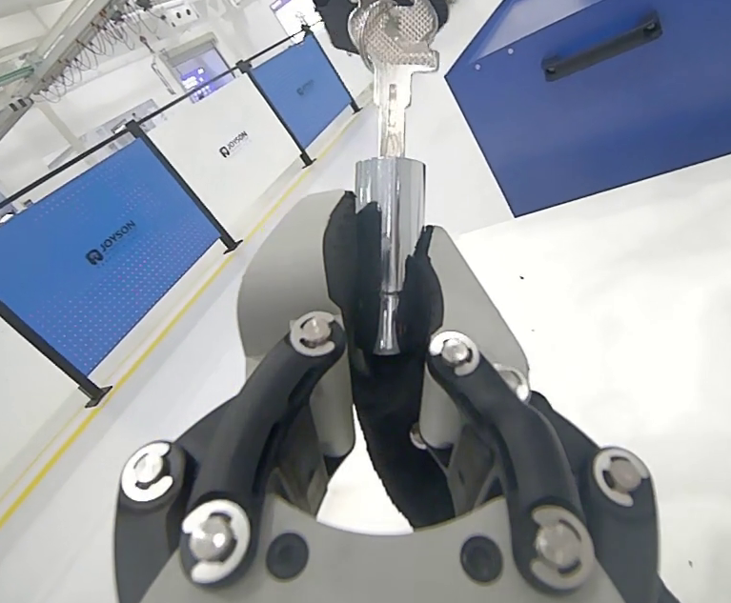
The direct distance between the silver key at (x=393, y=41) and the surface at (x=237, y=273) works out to 10 ft.
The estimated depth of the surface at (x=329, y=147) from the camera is 16 ft.
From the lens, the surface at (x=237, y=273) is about 10 ft away.
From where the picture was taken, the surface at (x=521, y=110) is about 2 ft away.
